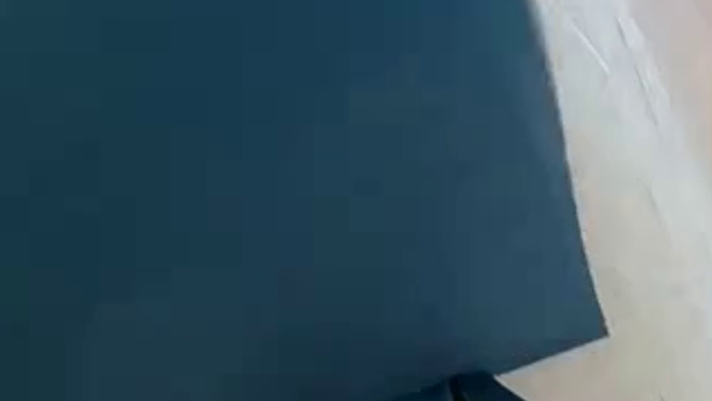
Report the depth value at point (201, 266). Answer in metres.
0.112 metres
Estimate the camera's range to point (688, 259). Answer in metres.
0.112 metres
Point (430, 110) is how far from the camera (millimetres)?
114 millimetres
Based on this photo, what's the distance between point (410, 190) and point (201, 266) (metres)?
0.034 metres
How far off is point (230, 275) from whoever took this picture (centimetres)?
11.2 centimetres
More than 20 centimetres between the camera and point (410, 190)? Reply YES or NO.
NO
